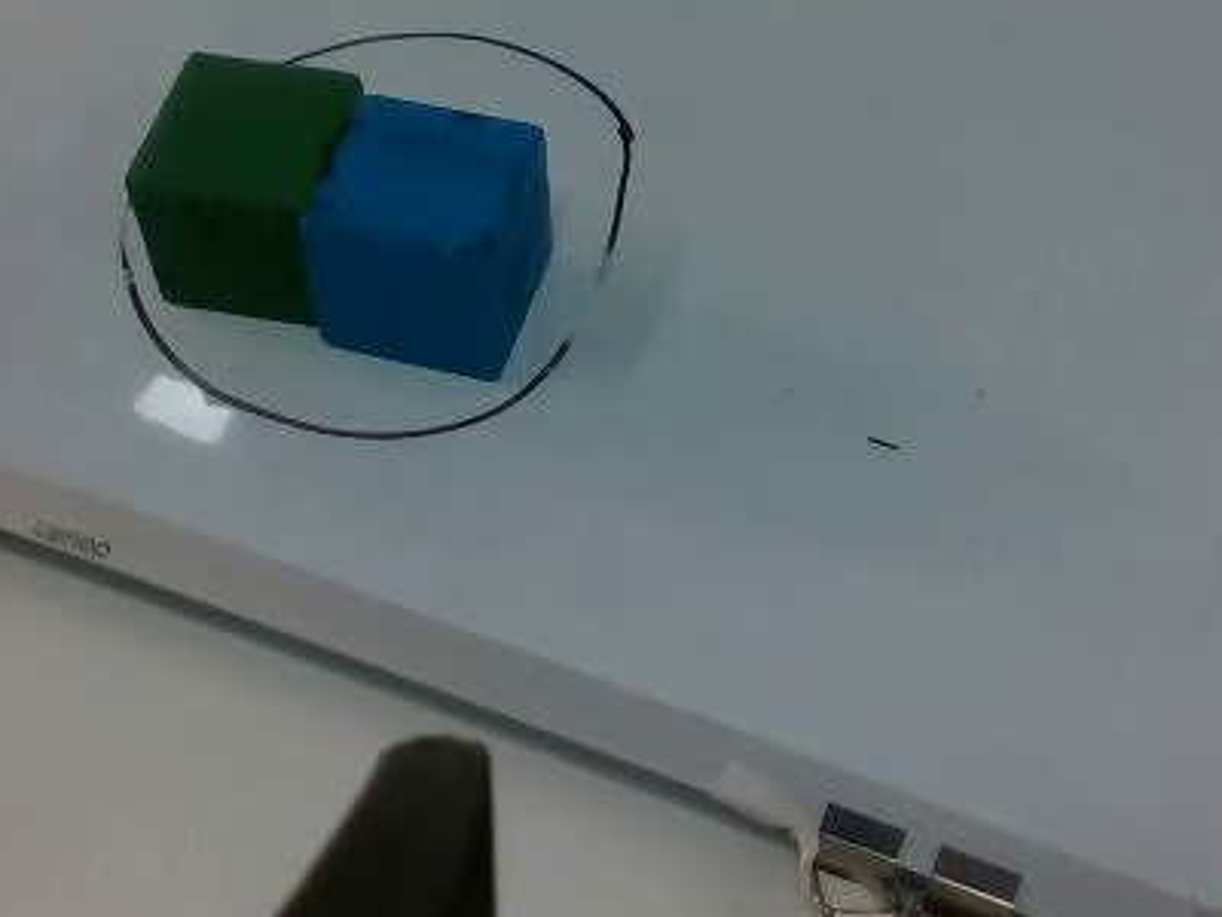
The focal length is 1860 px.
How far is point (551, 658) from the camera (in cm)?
43.8
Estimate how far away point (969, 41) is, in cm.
57.5
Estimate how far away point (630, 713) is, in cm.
42.8
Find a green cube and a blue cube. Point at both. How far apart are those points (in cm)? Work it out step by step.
Green cube: at (239, 148), depth ≈ 48.1 cm
Blue cube: at (429, 239), depth ≈ 45.6 cm
Gap in the image plane ≈ 5.7 cm
Depth gap = 48.1 - 45.6 = 2.5 cm
Total distance = √(gap in the image plane² + depth gap²) = √(5.7² + 2.5²) = 6.2 cm
